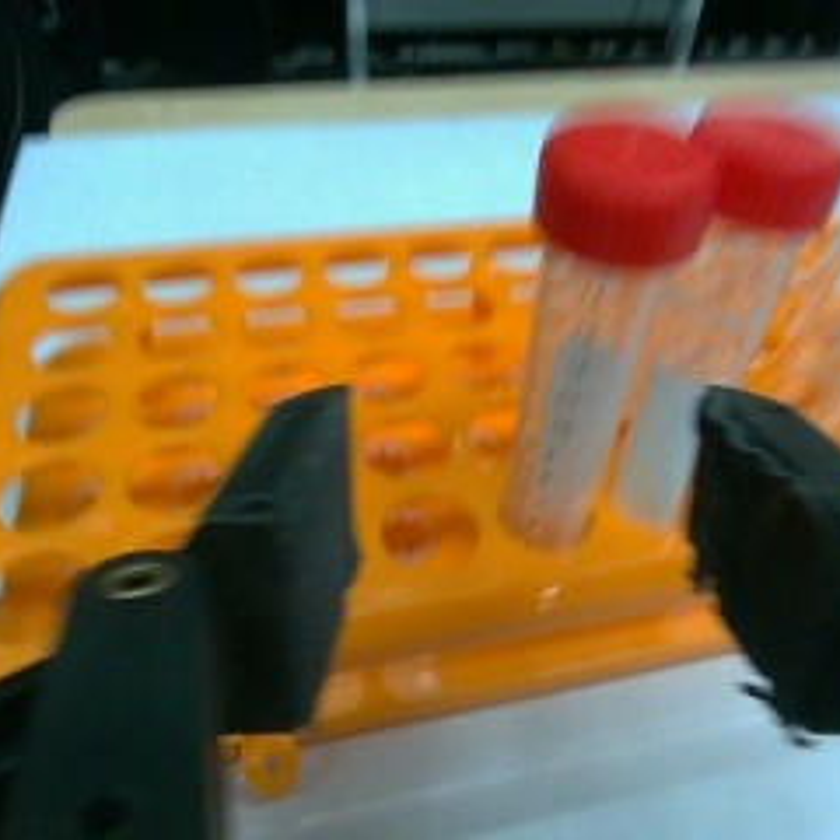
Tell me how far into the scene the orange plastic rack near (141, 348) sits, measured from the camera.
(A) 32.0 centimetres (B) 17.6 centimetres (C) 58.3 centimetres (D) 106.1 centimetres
(B) 17.6 centimetres
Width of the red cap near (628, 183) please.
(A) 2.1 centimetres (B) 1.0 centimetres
(A) 2.1 centimetres
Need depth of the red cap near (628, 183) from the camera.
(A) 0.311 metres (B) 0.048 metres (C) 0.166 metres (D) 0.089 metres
(D) 0.089 metres
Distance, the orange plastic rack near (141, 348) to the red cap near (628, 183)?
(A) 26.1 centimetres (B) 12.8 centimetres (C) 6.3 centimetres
(B) 12.8 centimetres
